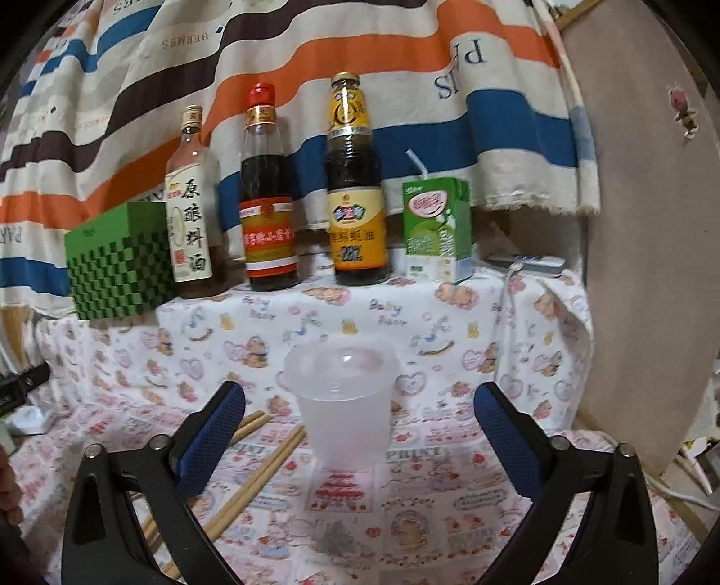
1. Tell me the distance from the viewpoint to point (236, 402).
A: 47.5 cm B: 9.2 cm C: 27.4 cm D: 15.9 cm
B
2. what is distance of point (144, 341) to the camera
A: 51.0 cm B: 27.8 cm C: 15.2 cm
B
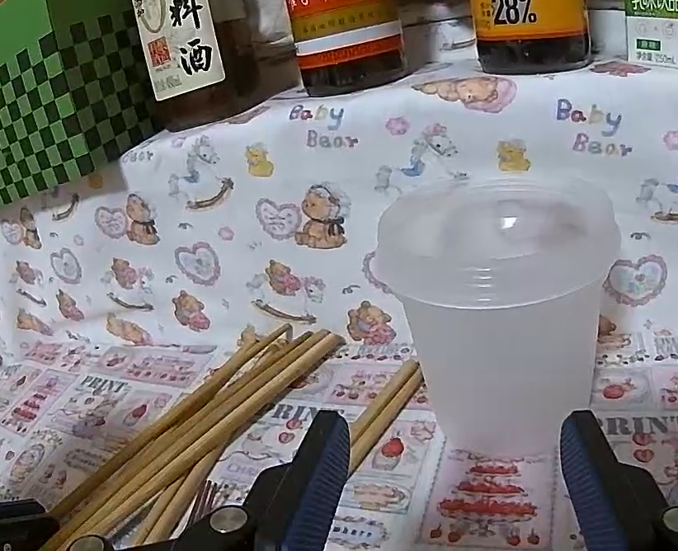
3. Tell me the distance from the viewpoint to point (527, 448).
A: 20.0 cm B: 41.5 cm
A
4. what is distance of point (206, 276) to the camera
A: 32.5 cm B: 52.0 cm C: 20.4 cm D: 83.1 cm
A
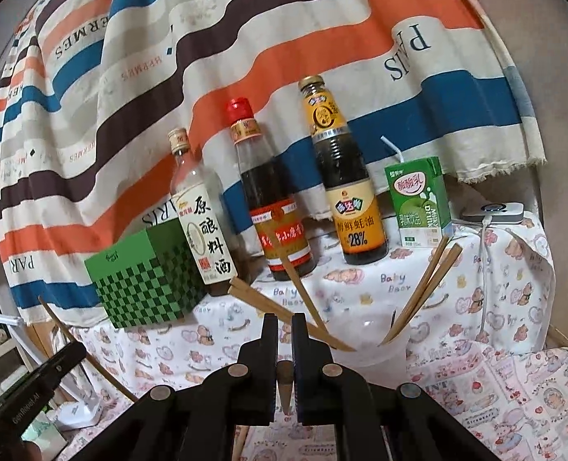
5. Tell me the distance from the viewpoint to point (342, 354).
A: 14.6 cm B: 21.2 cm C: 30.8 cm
B
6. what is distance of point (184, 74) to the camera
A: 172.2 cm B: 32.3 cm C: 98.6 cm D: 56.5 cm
B
